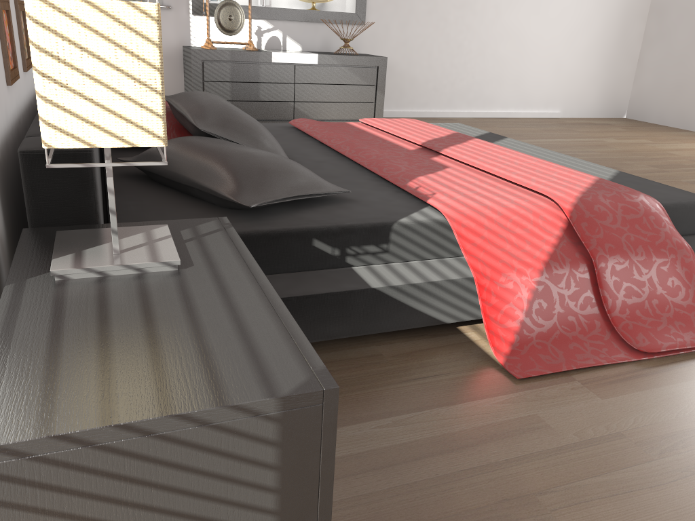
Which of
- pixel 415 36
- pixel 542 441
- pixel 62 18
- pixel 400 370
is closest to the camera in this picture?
pixel 62 18

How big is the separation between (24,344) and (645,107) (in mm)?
7581

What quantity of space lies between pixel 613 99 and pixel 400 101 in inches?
111

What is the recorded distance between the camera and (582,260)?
1.82m

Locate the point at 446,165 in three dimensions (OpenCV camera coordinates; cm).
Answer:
(39, -38, 240)

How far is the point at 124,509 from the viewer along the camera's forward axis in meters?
0.67

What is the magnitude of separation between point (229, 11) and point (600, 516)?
476cm

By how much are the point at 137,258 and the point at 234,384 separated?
40 cm

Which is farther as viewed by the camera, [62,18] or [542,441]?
[542,441]

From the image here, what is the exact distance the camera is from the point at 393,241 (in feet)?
5.76

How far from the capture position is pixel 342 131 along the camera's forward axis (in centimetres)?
299

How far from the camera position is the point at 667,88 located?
6.71 metres

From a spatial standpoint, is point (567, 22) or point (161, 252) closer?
point (161, 252)

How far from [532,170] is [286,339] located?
1.72 m

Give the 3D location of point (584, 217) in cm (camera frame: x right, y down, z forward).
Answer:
(75, -14, 190)

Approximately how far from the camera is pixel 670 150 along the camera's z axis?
16.9ft

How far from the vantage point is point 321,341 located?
169 centimetres

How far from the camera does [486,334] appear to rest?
1654 mm

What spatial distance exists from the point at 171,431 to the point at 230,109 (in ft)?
5.71

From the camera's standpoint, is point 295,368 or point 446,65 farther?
point 446,65

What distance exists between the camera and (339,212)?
180cm

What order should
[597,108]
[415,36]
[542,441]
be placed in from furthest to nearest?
[597,108] > [415,36] > [542,441]

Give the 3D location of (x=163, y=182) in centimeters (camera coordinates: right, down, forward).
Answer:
(-60, -25, 195)
